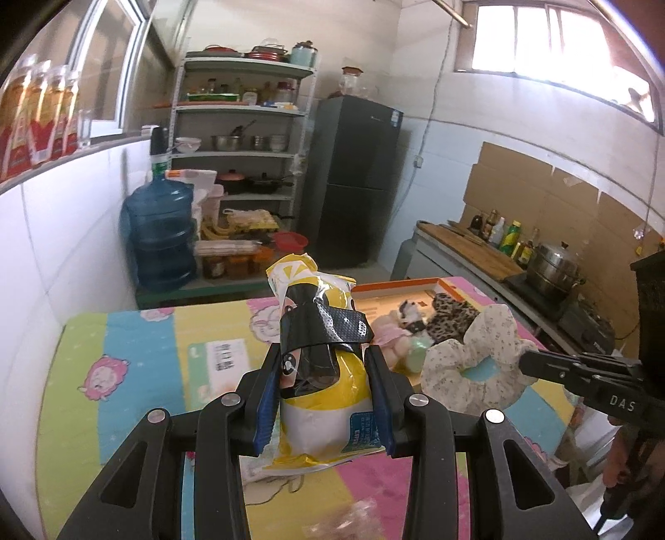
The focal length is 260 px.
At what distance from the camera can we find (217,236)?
1.23 metres

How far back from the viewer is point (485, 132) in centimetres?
129.5

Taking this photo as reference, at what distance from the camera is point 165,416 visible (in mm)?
64

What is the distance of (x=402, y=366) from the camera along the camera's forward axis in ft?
1.16

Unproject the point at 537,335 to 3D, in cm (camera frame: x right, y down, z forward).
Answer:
(85.2, 20.7, 77.1)

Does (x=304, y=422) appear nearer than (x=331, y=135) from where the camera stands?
Yes

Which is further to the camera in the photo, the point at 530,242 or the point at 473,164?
the point at 473,164

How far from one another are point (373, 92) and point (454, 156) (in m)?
1.18

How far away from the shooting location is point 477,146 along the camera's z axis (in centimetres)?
138.8

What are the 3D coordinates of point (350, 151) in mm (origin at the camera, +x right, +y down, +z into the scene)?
(173, -1013, 1763)

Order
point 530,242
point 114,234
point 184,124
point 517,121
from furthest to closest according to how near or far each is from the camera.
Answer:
point 184,124
point 517,121
point 530,242
point 114,234

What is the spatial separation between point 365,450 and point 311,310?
65mm

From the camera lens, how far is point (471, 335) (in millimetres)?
200

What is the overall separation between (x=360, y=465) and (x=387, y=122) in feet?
6.91

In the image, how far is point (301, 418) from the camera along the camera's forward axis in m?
0.09

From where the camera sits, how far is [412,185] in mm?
2011

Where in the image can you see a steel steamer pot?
(553, 266)

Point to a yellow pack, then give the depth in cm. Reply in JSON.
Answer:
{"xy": [319, 398], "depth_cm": 8.9}

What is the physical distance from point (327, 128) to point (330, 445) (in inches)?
83.11
